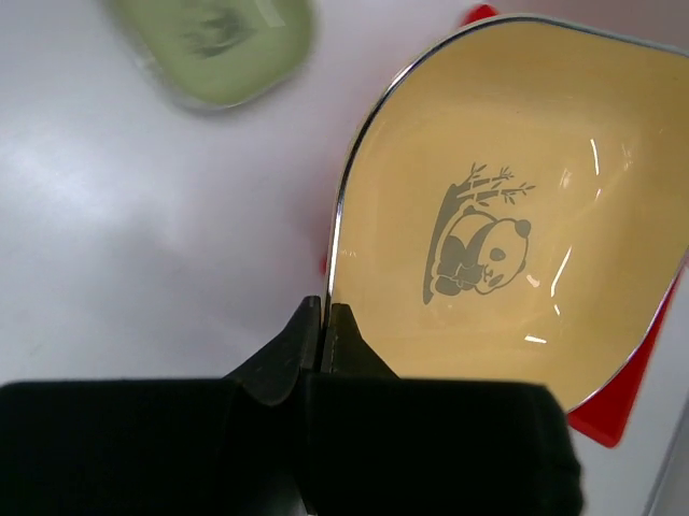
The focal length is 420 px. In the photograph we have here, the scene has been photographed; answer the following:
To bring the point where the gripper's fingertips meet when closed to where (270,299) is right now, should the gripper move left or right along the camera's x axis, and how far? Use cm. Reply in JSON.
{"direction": "left", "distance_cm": 5.9}

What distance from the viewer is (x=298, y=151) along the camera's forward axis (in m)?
0.38

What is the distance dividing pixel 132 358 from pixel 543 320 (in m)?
0.29

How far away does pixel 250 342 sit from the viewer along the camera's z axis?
0.37 metres

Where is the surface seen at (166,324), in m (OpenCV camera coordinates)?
(-0.142, 0.050, 0.336)

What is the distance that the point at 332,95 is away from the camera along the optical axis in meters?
0.39

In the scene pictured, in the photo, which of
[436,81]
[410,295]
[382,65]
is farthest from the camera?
[382,65]

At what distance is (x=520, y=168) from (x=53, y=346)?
0.33 m

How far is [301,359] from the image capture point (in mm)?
90

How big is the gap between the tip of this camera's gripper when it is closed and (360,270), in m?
0.02

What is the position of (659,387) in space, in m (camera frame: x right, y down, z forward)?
(0.505, 0.202, 0.670)

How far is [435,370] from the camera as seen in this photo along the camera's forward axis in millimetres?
180

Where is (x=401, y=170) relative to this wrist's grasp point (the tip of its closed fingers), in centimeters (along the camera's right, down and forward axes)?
(2.7, -5.1, 0.9)

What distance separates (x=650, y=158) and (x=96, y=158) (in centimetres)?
33.9

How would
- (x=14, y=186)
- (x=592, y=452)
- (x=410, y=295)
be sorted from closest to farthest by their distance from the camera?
(x=410, y=295)
(x=14, y=186)
(x=592, y=452)

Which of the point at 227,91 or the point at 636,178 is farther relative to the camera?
the point at 227,91

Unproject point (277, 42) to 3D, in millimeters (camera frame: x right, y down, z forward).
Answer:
(-56, -184, 351)

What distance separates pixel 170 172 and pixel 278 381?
11.77 inches

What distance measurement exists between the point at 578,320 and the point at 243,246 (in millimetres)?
260

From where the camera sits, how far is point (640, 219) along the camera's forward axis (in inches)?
7.00

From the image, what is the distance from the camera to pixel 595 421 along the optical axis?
51.6cm

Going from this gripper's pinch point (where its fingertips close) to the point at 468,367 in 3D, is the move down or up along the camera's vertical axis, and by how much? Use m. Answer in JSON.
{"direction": "down", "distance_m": 0.029}

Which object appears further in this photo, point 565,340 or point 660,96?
point 565,340

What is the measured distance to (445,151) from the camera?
16.1 cm

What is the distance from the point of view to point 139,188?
0.32m

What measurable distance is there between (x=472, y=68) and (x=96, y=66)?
0.945ft

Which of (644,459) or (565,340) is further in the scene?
(644,459)
